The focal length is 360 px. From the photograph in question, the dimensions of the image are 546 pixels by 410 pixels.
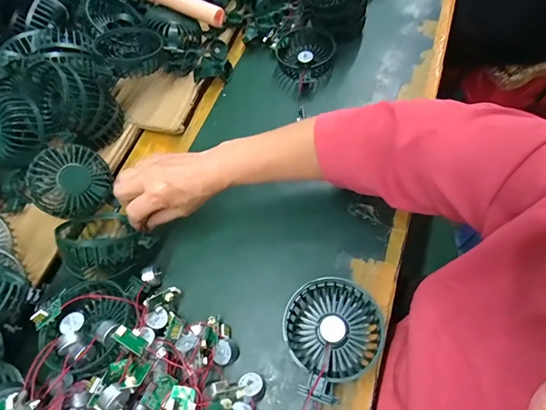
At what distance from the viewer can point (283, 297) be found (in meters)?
0.399

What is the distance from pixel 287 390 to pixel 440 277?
0.589ft

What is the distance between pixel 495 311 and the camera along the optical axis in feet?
0.855

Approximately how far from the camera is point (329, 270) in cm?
40.5

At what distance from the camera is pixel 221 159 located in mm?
373

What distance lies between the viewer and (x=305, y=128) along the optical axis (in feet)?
1.173

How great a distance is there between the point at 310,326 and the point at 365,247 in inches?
4.51

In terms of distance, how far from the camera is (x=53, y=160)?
1.305 feet

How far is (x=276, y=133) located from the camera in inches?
14.65

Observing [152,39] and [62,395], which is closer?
[62,395]

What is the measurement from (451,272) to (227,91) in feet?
1.377

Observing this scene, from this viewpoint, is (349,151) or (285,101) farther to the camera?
(285,101)

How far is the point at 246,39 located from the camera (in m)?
0.598

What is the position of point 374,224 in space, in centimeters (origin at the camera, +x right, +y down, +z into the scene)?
(12.0, 2.3, 42.0)

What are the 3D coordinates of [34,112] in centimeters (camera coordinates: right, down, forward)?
(-28.8, -11.2, 43.2)

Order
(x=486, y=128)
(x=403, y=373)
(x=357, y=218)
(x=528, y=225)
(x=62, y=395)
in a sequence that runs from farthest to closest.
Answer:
(x=357, y=218) > (x=403, y=373) > (x=62, y=395) > (x=486, y=128) > (x=528, y=225)

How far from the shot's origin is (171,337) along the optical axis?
0.340 metres

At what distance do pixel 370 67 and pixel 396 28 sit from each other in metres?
0.119

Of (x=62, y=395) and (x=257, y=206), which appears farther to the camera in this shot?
(x=257, y=206)

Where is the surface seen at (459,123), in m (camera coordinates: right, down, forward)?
(0.156, -0.068, 0.298)

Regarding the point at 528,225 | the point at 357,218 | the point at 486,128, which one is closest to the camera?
the point at 528,225

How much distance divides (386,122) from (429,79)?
259 mm

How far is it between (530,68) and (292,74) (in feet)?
2.069
